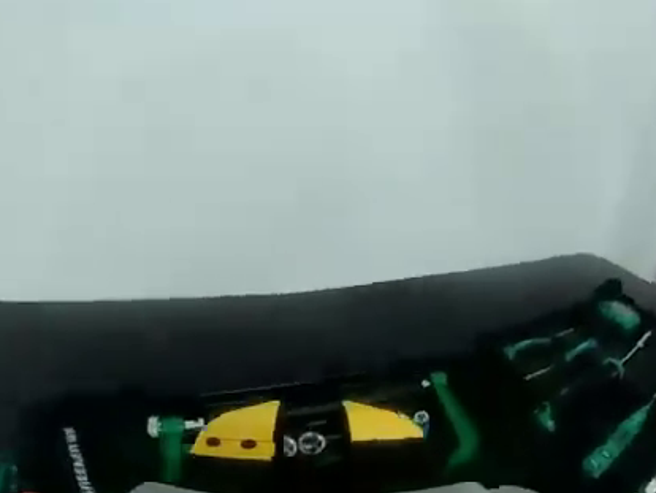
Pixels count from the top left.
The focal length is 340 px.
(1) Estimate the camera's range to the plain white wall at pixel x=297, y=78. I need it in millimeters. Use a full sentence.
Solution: From the lens, the plain white wall at pixel x=297, y=78 is about 322 millimeters away.
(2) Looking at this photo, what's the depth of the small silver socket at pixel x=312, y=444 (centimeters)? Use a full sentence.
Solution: In camera coordinates, the small silver socket at pixel x=312, y=444 has a depth of 15 centimeters.
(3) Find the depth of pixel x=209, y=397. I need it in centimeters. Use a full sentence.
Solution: Pixel x=209, y=397 appears at a camera distance of 18 centimeters.
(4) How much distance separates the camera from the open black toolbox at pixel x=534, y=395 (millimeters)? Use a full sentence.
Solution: Measured from the camera, the open black toolbox at pixel x=534, y=395 is 178 millimeters away.
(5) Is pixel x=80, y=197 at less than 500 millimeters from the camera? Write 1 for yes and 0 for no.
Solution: 1
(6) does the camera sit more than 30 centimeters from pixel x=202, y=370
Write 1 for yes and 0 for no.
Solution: 0
